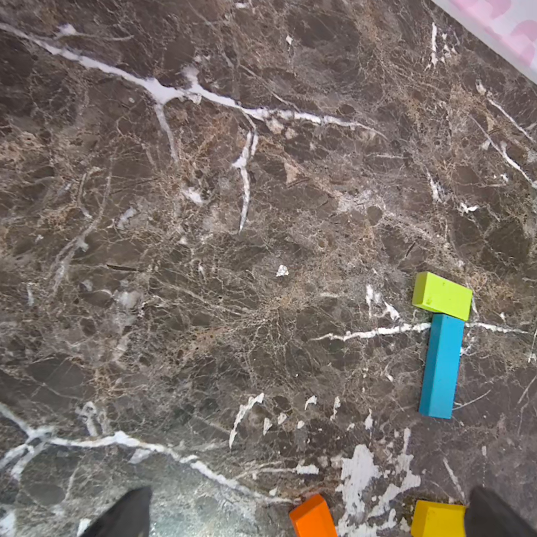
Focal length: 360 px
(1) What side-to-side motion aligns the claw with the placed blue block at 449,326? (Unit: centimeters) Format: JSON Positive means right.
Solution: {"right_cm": 13.3}
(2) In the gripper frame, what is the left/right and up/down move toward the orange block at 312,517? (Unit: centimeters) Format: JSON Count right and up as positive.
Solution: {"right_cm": 0.2, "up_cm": -17.9}
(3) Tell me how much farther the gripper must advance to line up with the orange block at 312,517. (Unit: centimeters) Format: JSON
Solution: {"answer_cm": 12.1}
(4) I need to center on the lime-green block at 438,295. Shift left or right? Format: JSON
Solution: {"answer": "right"}
